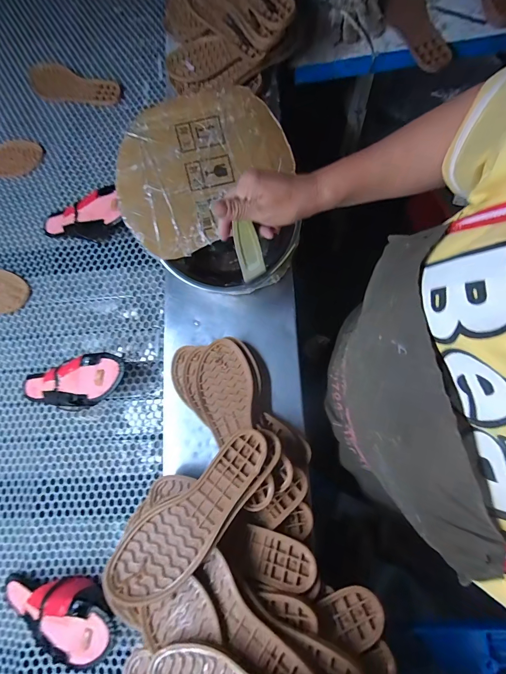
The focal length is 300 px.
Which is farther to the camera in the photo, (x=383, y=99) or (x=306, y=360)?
(x=306, y=360)

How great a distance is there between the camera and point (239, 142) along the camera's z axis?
44.9cm

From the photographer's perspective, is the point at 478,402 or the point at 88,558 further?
the point at 88,558

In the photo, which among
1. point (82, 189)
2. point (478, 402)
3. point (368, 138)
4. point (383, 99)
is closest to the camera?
point (478, 402)

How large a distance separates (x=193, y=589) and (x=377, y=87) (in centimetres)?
121.4

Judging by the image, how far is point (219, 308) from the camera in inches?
21.87

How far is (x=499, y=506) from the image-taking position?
171mm

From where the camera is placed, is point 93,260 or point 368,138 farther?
point 368,138

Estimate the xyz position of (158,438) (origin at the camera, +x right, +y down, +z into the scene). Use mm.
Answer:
(-169, 181, 538)

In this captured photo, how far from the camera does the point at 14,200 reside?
0.657 metres

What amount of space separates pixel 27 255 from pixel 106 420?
38.7cm

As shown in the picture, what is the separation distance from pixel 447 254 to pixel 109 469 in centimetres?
58.7

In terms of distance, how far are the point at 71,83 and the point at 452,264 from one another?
898 mm

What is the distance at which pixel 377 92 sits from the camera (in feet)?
2.878

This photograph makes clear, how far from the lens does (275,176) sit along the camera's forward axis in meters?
0.320

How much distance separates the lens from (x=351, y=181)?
31.9 centimetres

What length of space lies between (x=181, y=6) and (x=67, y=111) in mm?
326

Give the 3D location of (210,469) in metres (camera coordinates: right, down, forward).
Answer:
(-0.059, 0.184, 0.419)

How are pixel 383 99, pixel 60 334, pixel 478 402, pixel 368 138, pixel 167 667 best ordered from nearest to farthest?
1. pixel 478 402
2. pixel 167 667
3. pixel 60 334
4. pixel 383 99
5. pixel 368 138

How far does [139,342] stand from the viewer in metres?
0.577

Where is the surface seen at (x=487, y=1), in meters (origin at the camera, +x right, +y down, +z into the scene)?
(0.455, -0.653, 0.588)

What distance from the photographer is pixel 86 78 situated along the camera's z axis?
69.3 cm

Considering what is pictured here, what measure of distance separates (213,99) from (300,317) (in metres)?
0.884
